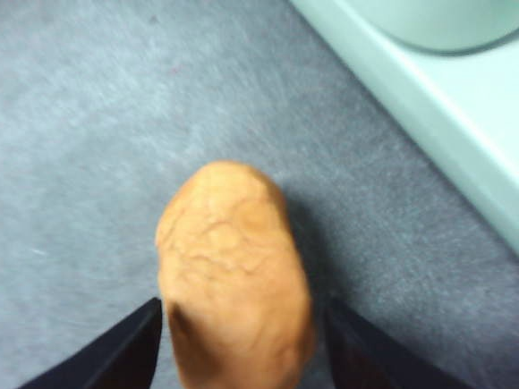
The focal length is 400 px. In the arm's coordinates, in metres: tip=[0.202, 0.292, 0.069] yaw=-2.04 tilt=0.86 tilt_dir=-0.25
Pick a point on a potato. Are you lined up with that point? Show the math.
Potato: pixel (233, 286)
Where the gripper would land, going straight down: (243, 310)
Gap right in the image ~ 0.002 m
Gap up in the image ~ 0.002 m
Image right, in the arm's axes = (cos(yaw), sin(yaw)) = (cos(-2.04), sin(-2.04)) = (-0.452, -0.892)
Image up, in the arm's axes = (-sin(yaw), cos(yaw)) = (0.892, -0.452)
Move = gap right * image right + gap up * image up = 0.002 * (-0.452, -0.892) + 0.002 * (0.892, -0.452) = (0.001, -0.003) m
Target = tip + move = (0.202, 0.292) + (0.001, -0.003) = (0.203, 0.289) m
Distance to move = sqrt(0.001**2 + (-0.003)**2) = 0.003 m
Lined up (within 0.02 m)? 0.003 < 0.02, so yes
